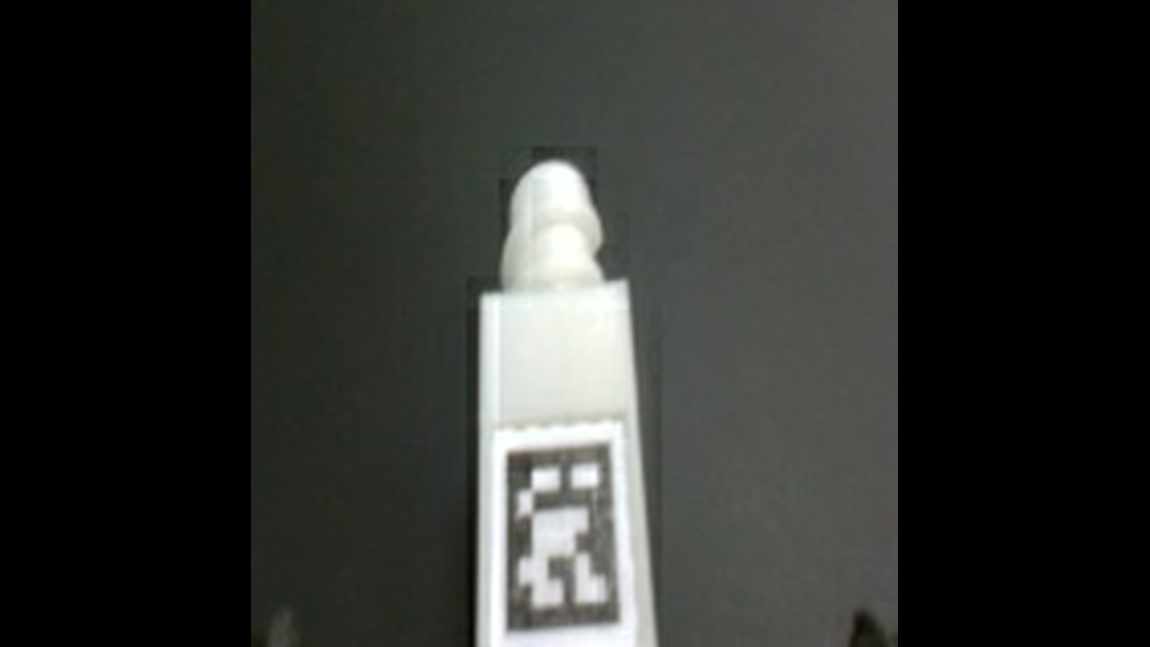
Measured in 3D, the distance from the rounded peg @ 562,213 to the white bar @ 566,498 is 0.044 m.
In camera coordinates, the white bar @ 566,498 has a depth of 0.117 m.
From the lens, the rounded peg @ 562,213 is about 0.148 m away.
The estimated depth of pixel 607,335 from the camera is 0.129 m.
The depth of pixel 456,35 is 0.205 m.
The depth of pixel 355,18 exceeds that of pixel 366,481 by 0.057 m.
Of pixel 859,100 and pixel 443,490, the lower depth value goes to pixel 443,490.
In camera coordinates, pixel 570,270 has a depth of 0.140 m.
